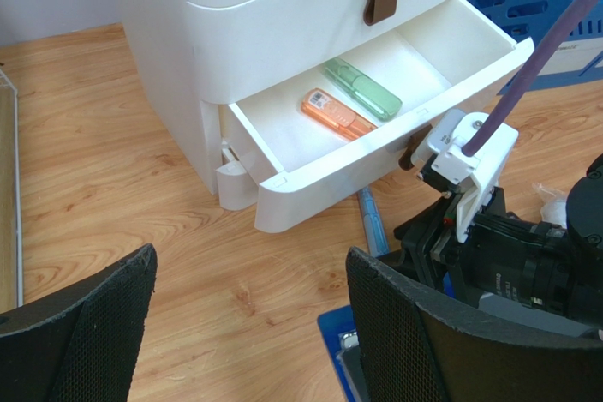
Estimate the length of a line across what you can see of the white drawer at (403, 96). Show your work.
Physical size: about 24.7 cm
Opposite edges: (247, 170), (517, 43)
Apparent size = sqrt((517 - 247)^2 + (170 - 43)^2) = 298 px
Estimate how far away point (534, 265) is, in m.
0.230
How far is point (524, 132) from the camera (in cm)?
45.4
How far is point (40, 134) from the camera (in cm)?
42.9
